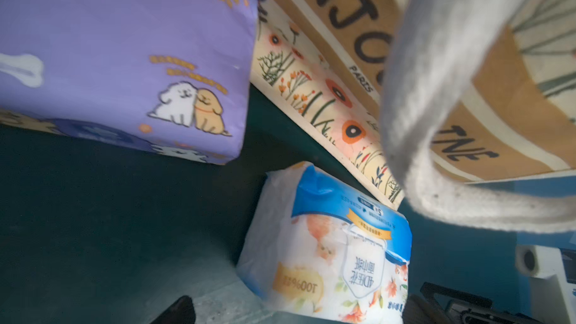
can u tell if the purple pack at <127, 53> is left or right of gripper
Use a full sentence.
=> In this image, the purple pack at <127, 53> sits on the gripper's left.
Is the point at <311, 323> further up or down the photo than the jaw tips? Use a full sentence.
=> In the photo, the point at <311, 323> appears further down.
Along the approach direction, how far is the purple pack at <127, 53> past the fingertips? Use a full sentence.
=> The approach-axis offset between the TCP and the purple pack at <127, 53> is 0.046 metres.
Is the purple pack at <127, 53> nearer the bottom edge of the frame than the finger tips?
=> No.
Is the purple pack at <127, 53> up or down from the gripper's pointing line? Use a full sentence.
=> For pointing at the purple pack at <127, 53>, the required vertical shift in the end effector's frame is up.
